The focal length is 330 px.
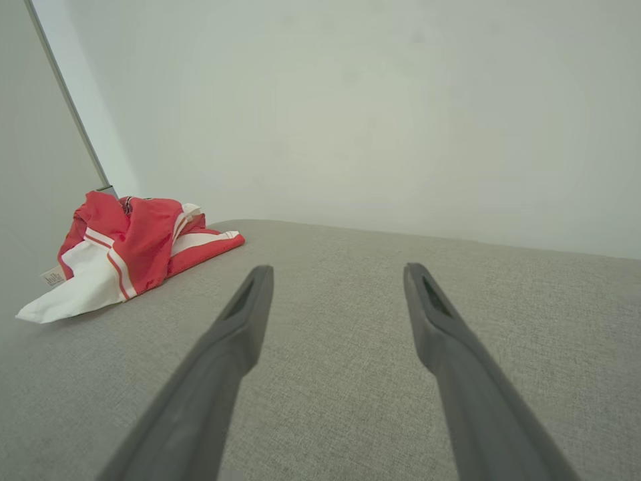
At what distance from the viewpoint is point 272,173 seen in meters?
0.743

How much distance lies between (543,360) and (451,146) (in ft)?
1.261

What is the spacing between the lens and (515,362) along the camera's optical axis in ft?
0.642

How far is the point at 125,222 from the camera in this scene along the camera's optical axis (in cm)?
44.0

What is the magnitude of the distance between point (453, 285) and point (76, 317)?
1.410ft

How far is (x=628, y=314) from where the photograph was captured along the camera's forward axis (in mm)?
211

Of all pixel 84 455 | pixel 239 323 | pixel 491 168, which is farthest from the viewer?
pixel 491 168

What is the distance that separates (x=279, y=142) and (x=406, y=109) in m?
0.284

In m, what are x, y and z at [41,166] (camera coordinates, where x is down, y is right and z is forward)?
(-0.192, -0.721, 0.899)

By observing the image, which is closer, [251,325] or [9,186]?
[251,325]

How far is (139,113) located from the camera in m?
0.943

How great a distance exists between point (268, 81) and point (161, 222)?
0.368 metres

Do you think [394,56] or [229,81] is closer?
[394,56]

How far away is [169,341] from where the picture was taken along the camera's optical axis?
0.306m

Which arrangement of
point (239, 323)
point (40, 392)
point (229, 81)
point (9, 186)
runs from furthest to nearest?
point (9, 186) → point (229, 81) → point (40, 392) → point (239, 323)

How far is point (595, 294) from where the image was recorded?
0.239 metres

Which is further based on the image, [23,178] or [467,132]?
[23,178]

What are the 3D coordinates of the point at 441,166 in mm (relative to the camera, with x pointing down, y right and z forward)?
(-121, 198, 519)

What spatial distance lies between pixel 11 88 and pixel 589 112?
1.198 meters

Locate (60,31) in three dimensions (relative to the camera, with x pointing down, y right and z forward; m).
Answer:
(-0.548, -0.679, 0.914)

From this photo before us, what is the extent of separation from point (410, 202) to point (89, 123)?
95.4 cm

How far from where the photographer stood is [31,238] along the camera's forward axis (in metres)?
0.889

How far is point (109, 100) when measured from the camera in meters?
1.011
